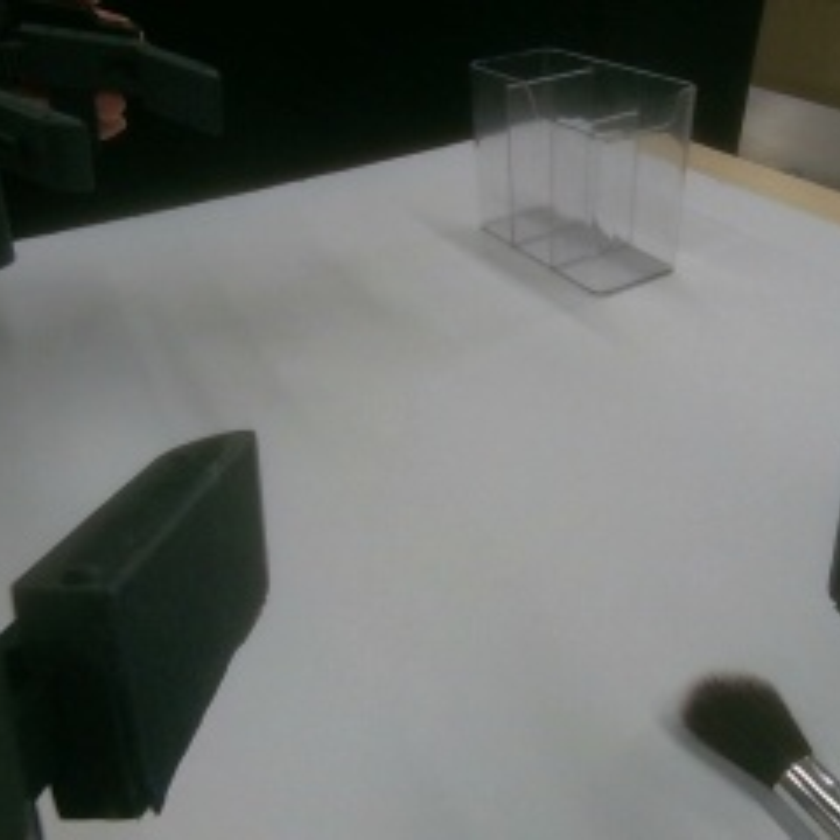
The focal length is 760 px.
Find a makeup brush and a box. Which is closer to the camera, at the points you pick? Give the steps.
Makeup brush: pixel (736, 719), depth ≈ 21.8 cm
Box: pixel (614, 211), depth ≈ 39.8 cm
Comparison: 21.8 < 39.8
Closer: makeup brush
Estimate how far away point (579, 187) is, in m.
0.400
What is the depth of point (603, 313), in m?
0.405
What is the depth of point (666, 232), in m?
0.422
